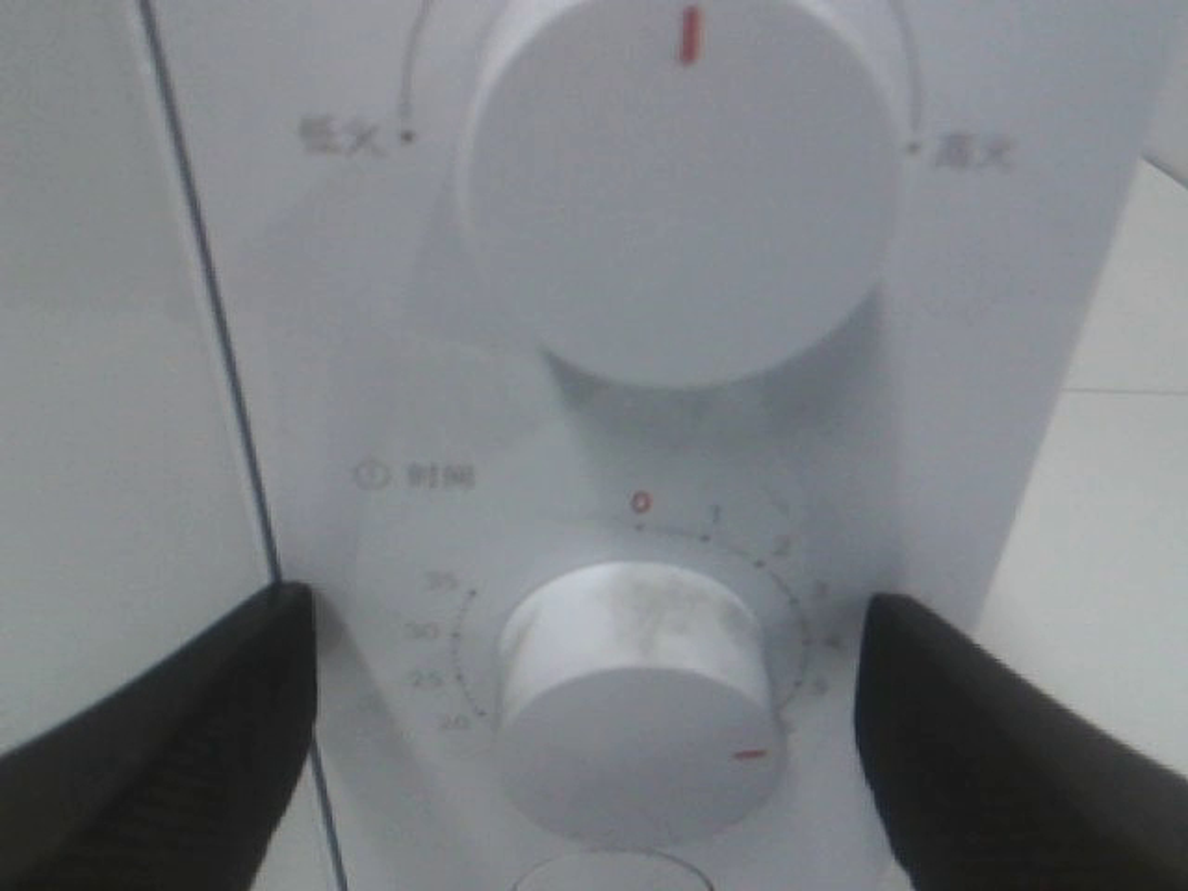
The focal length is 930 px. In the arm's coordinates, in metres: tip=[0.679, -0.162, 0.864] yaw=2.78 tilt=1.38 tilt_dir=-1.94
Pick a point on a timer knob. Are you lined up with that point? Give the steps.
Timer knob: at (641, 737)
Going straight down, the gripper lands at: (596, 653)
Offset right in the image ≈ 0.006 m
Offset up in the image ≈ -0.012 m
Image right, in the arm's axes = (cos(yaw), sin(yaw)) = (cos(2.78), sin(2.78)) = (-0.935, 0.354)
Image up, in the arm's axes = (-sin(yaw), cos(yaw)) = (-0.354, -0.935)
Move = offset right × image right + offset up × image up = 0.006 × (-0.935, 0.354) + (-0.012) × (-0.354, -0.935) = (-0.001, 0.013) m
New position = tip + move = (0.679, -0.162) + (-0.001, 0.013) = (0.678, -0.149) m
Distance to move = √((-0.001)² + 0.013²) = 0.013 m
Lined up (within 0.02 m)? 0.013 < 0.02, so yes
